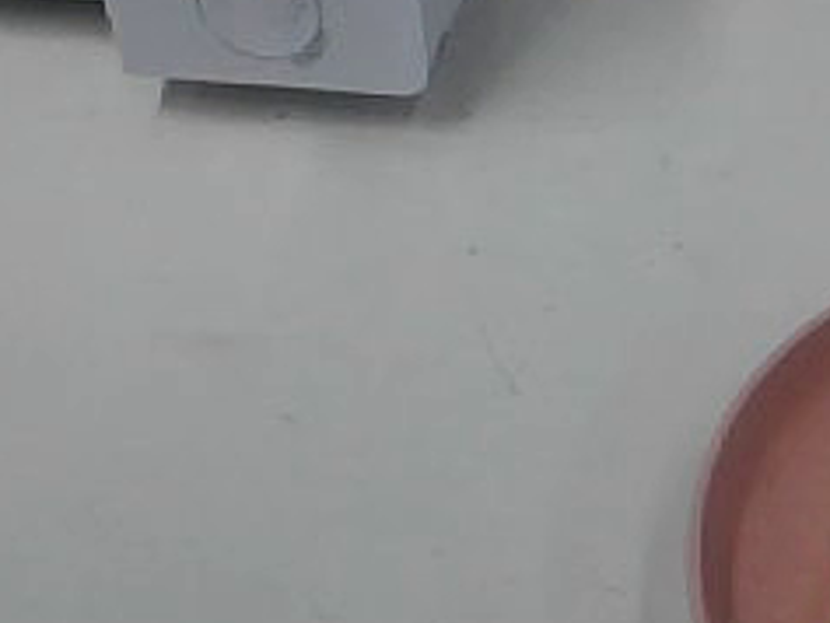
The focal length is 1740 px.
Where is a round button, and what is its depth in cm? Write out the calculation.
Location: (257, 5)
Edge pixels: (197, 7), (320, 7)
Span in pixels = 320 − 197 = 123 px
Physical span ≈ 3.6 cm
Depth = focal length × physical span ÷ span in pixels = 1740 × 3.6 ÷ 123 = 50.9 cm
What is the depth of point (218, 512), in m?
0.438
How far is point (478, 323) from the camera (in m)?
0.481
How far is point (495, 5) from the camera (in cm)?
57.4
